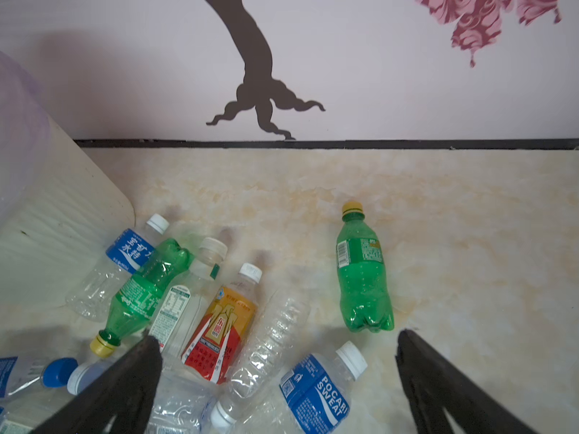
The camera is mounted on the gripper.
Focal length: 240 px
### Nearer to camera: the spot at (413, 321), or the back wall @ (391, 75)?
The nearer one is the spot at (413, 321).

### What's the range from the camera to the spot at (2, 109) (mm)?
It's about 224 mm away.

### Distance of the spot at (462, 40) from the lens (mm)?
About 359 mm from the camera.

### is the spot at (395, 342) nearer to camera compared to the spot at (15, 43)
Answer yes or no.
Yes

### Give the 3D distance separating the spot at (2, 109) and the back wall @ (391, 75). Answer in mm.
It's about 508 mm.

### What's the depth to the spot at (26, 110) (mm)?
Roughly 251 mm from the viewpoint.

